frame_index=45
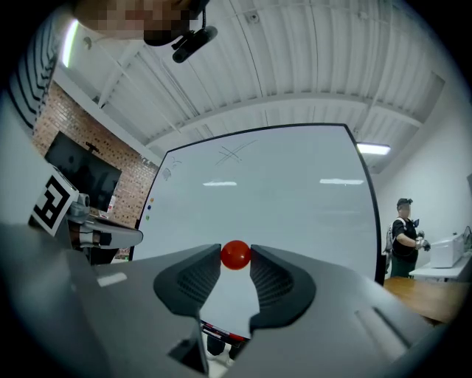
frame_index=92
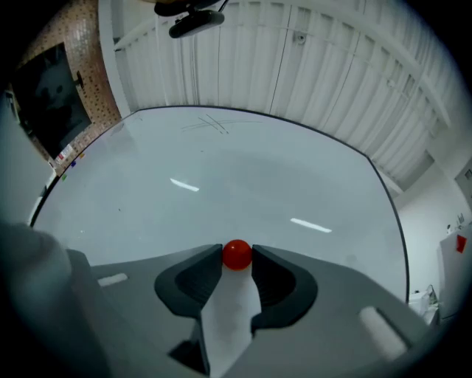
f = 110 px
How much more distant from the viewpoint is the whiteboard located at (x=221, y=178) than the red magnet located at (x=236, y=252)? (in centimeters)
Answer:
6.5 centimeters
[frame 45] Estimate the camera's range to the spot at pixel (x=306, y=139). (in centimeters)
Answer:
42.2 centimeters
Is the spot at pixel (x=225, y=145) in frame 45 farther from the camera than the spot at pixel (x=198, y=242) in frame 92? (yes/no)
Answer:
Yes
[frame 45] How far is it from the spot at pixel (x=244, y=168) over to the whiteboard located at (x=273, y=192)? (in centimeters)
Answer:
16.3 centimeters
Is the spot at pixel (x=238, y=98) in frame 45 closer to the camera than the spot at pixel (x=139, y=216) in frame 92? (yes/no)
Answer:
No
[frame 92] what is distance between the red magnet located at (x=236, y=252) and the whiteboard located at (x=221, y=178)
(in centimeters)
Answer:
10.4 centimeters
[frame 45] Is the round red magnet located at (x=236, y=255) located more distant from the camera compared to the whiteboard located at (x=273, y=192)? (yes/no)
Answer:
No
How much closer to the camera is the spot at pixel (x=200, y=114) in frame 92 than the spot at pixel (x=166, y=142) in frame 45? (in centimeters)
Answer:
163.8 centimeters
